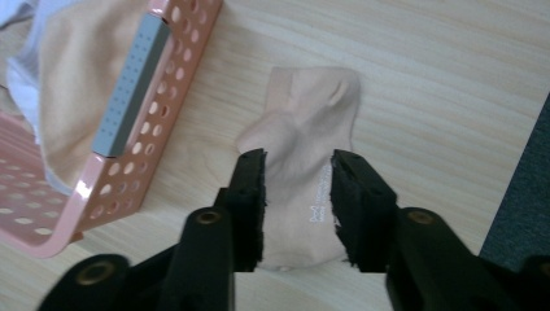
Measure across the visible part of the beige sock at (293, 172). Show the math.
Actual size ≈ 15.3 cm
Endpoints: (284, 269), (303, 69)
Size in the image = √((303 - 284)² + (269 - 69)²) = 201 px
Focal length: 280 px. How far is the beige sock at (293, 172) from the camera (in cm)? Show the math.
Distance from the camera = focal length · actual size / size in the image = 280 · 15.3 / 201 = 21.3 cm
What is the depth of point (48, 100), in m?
0.18
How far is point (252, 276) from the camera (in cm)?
21.7
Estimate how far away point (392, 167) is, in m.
0.20
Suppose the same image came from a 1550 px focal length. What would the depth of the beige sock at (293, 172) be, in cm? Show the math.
Distance from the camera = focal length · actual size / size in the image = 1550 · 15.3 / 201 = 118.0 cm
